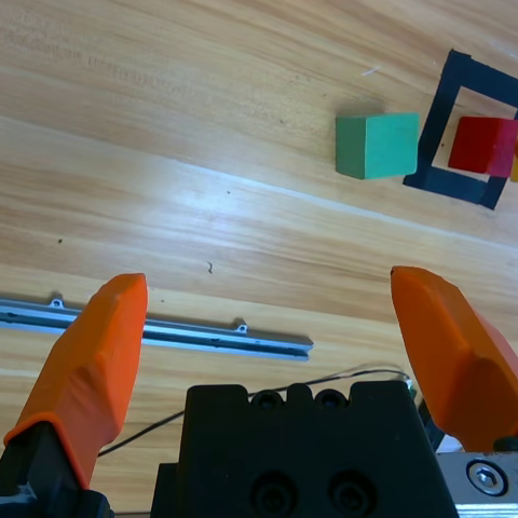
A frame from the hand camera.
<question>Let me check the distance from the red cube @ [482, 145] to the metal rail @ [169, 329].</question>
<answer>268 millimetres</answer>
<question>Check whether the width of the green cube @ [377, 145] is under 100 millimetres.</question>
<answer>yep</answer>
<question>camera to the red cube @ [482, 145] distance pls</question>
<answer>312 millimetres</answer>
